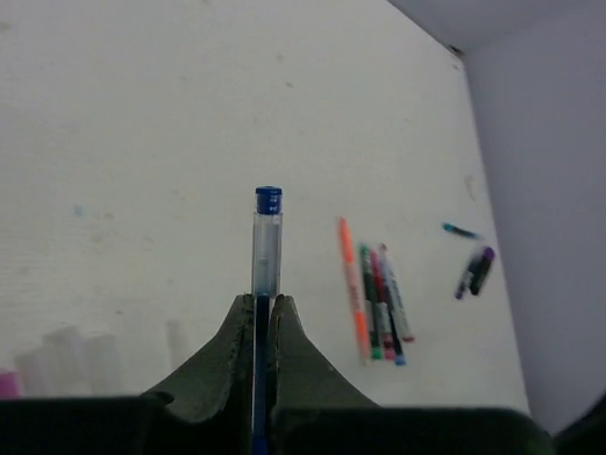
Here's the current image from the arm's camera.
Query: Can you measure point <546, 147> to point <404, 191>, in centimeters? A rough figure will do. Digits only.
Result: 40
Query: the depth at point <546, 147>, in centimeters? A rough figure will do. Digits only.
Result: 81
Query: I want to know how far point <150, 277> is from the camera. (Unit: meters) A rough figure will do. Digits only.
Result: 0.29
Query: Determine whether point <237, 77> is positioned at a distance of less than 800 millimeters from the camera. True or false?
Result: true
